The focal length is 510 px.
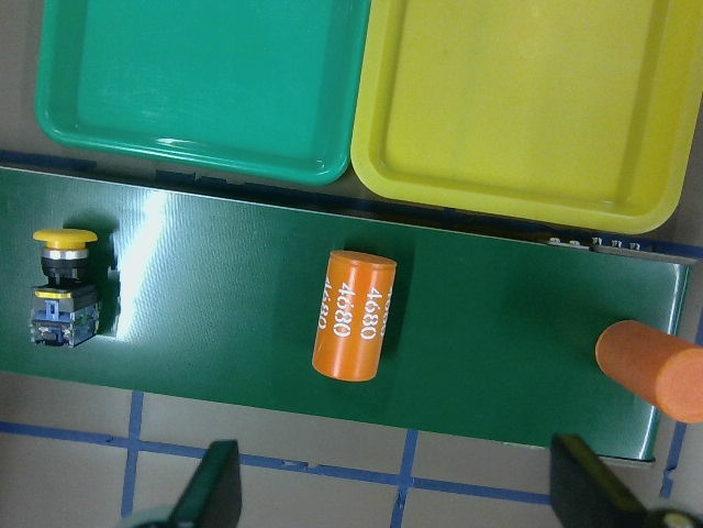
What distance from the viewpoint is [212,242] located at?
37.0 cm

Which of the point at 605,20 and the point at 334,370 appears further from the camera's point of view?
the point at 605,20

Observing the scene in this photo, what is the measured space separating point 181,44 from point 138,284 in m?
0.199

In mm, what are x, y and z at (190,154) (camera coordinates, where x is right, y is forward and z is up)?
(-133, 405, 84)

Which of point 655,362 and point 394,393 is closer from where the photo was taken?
point 655,362

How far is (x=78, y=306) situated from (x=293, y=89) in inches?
9.14

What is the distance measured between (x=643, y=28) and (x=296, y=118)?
29.3 cm

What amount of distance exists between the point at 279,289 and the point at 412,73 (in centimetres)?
20.7

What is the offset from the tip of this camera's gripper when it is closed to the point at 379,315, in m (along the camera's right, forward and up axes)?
(0.004, 0.180, 0.024)

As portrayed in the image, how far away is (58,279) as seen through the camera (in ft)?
1.147

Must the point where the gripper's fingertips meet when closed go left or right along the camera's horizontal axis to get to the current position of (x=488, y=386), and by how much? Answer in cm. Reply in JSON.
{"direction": "right", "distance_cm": 8.7}

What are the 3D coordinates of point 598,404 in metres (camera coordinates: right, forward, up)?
(0.181, 0.382, -0.108)

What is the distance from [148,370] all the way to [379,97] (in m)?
0.274

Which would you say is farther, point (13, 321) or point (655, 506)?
point (655, 506)

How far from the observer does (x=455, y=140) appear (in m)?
0.423

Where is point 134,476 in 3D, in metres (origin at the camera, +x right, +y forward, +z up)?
(-0.202, 0.458, -0.196)

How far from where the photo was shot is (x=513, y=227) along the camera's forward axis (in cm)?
43.3

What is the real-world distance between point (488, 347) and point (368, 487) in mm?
184

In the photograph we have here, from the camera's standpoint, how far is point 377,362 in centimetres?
35.3

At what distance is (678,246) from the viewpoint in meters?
0.434

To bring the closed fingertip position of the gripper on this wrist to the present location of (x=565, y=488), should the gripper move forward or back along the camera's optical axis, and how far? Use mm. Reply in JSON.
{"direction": "back", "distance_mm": 24}

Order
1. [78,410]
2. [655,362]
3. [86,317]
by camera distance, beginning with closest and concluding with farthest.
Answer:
[655,362] < [86,317] < [78,410]

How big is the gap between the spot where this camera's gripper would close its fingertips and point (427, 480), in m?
0.332

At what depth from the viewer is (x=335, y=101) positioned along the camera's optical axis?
41.6 cm

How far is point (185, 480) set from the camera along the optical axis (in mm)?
458

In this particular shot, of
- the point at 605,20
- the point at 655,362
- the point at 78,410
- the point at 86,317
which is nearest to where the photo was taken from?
the point at 655,362

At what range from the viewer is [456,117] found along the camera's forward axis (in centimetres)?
42.1
